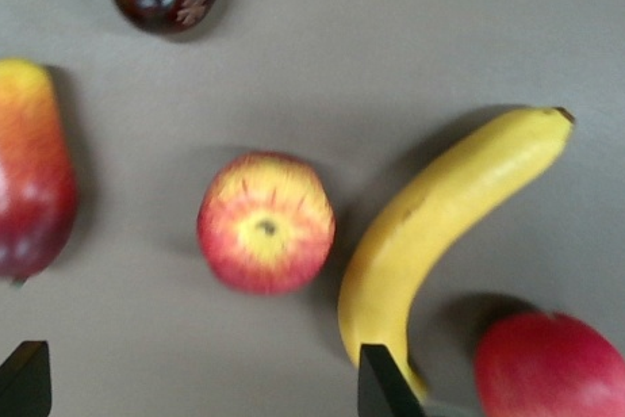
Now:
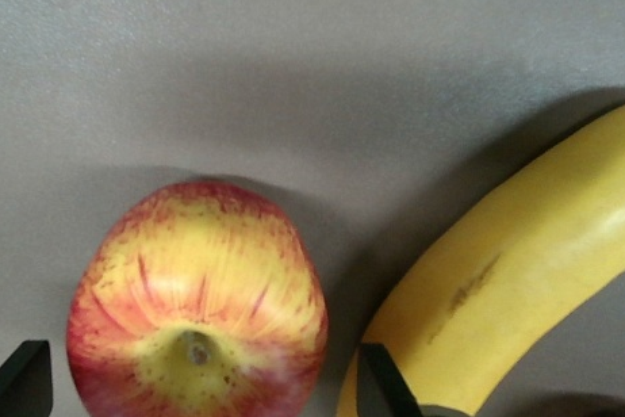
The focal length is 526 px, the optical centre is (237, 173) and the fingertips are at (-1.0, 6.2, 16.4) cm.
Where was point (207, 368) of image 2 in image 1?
[274, 237]
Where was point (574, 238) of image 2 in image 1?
[468, 184]
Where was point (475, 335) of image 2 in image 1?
[415, 235]
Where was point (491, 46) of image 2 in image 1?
[431, 80]
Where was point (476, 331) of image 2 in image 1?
[416, 233]
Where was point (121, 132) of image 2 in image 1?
[216, 126]
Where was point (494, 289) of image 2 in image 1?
[425, 209]
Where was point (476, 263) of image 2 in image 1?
[416, 196]
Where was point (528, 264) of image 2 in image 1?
[444, 197]
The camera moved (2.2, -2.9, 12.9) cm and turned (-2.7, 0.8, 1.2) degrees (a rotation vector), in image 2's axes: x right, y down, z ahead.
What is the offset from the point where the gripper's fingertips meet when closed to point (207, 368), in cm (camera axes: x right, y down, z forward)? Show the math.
In image 1: (274, 237)
Lens distortion: small
Corrected for the turn = (274, 237) rotated by (2.7, -0.8, -1.2) degrees = (268, 211)
Shift in y = 211 - 368 = -157 px
Pixels from centre = 211 - 173 = 38 px
Depth = (focal length * move down - pixels from centre * move ahead) / shift = (526 * (-2.9) - 38 * 12.9) / (-157) = (-1525.4 - 490.2) / (-157) = -2015.6 / (-157) = 12.8 cm
Right of the camera = (x - centre x) * depth / focal length = (207 - 237) * 12.8 / 526 = -0.7 cm
Down from the camera = (y - centre y) * depth / focal length = (368 - 173) * 12.8 / 526 = 4.7 cm
From the fingertips = (right, down, depth) - fingertips = (-0.7, 4.7, 12.8) - (-1.0, 6.2, 16.4) = (0.3, -1.5, -3.6) cm
Would closing now pinch that exact spot? maybe
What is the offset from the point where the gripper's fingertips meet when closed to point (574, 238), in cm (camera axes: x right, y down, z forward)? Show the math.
In image 1: (468, 184)
Lens distortion: small
Corrected for the turn = (468, 184) rotated by (2.7, -0.8, -1.2) degrees = (459, 154)
Shift in x = 459 - 574 = -115 px
Pixels from centre = 459 - 237 = 222 px
Depth = (focal length * move right - pixels from centre * move ahead) / shift = (526 * 2.2 - 222 * 12.9) / (-115) = (1157.2 - 2863.8) / (-115) = -1706.6 / (-115) = 14.8 cm
Right of the camera = (x - centre x) * depth / focal length = (574 - 237) * 14.8 / 526 = 9.5 cm
Down from the camera = (y - centre y) * depth / focal length = (238 - 173) * 14.8 / 526 = 1.8 cm
From the fingertips = (right, down, depth) - fingertips = (9.5, 1.8, 14.8) - (-1.0, 6.2, 16.4) = (10.5, -4.4, -1.6) cm
Would closing now pinch that exact spot? no
